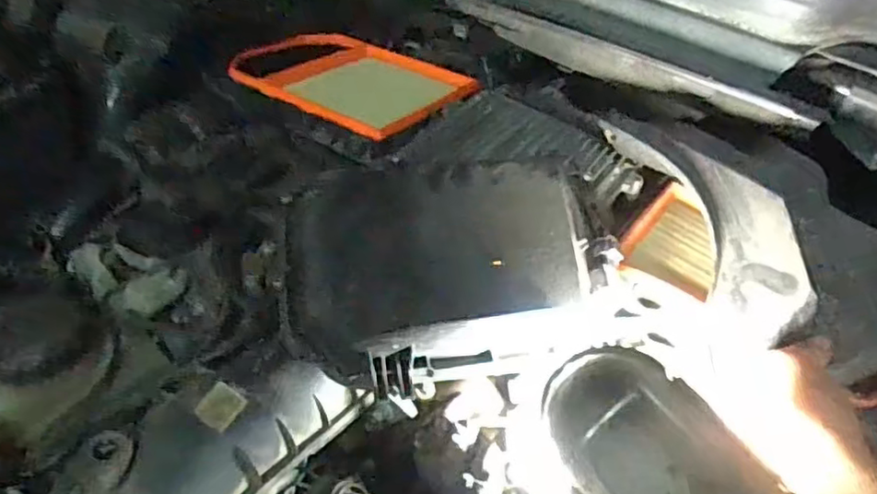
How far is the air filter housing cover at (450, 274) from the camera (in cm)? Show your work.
Edge pixels: (286, 265), (615, 246)
True size: about 24.2 cm
Size in the image = sqrt((615 - 286)^2 + (265 - 246)^2) = 330 px
Focal length: about 640 px
Distance from the camera = focal length * true size / size in the image = 640 * 24.2 / 330 = 46.9 cm
